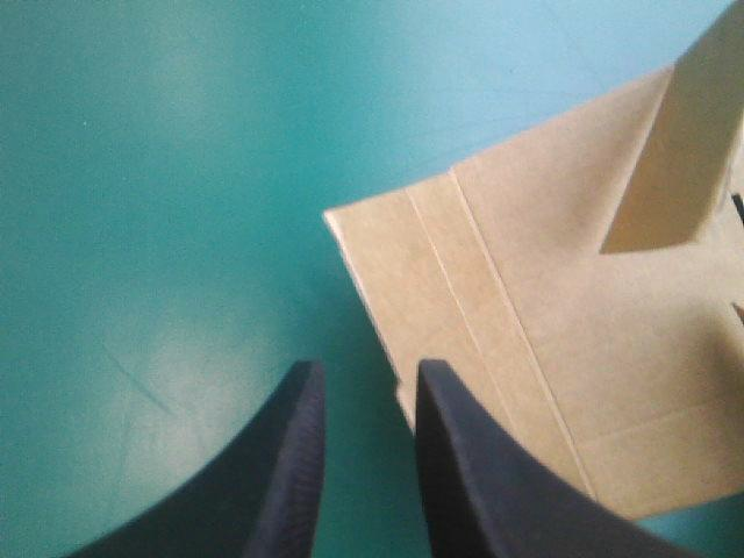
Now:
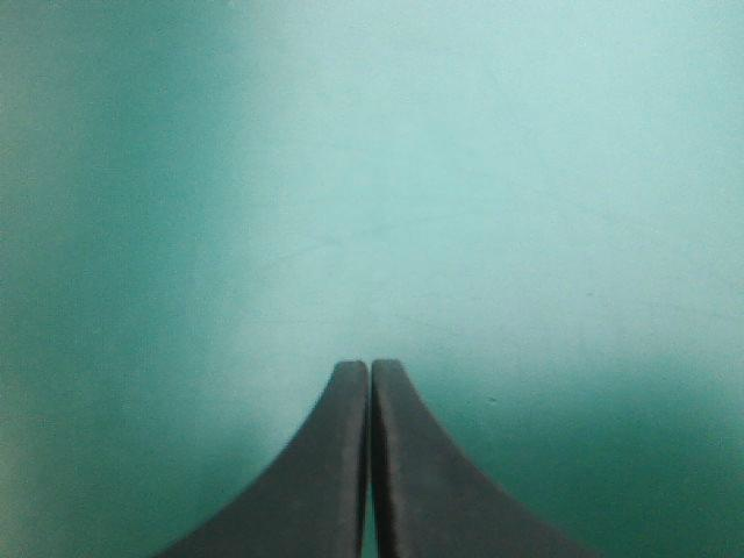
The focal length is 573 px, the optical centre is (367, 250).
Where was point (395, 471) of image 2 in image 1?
on the gripper
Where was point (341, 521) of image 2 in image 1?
on the gripper
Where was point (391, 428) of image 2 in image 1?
on the gripper
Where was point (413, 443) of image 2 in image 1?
on the gripper
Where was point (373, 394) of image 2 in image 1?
on the gripper
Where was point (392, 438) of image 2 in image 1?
on the gripper
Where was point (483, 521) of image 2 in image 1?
on the gripper
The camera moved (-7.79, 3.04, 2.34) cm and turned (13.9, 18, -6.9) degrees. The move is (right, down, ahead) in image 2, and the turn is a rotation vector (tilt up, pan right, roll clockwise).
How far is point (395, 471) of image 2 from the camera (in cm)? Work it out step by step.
Same point in image 1: it moves with the camera, so can't triangulate
Depth ≈ 7.7 cm
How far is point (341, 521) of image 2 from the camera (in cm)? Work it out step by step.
Same point in image 1: it moves with the camera, so can't triangulate
Depth ≈ 6.5 cm
